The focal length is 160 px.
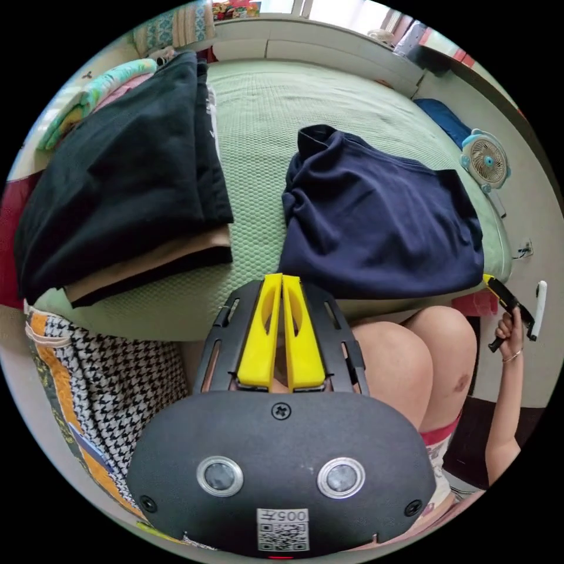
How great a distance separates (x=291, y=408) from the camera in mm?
48

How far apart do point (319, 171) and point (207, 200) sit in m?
0.199

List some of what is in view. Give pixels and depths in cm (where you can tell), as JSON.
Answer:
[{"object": "checkered bag", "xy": [100, 388]}, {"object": "green bed", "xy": [264, 118]}, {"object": "navy blue t-shirt", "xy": [382, 220], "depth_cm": 25.8}]

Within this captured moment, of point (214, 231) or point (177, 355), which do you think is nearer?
point (214, 231)

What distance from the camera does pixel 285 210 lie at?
25.3cm

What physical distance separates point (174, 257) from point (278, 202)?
184mm

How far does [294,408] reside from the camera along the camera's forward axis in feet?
0.157

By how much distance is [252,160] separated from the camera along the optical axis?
0.828 ft

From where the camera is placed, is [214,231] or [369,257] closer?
[214,231]

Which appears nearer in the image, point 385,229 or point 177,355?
point 385,229

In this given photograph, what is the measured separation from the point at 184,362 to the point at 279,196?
2.733 feet

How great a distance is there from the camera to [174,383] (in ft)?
1.776

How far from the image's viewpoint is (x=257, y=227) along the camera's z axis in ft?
0.827

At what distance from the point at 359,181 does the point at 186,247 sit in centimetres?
31.4

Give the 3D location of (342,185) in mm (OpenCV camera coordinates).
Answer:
(102, -180, 253)

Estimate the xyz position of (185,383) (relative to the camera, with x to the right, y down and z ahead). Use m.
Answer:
(-0.492, 0.482, 0.643)

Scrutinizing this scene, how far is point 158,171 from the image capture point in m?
0.111

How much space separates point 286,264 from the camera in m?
0.237
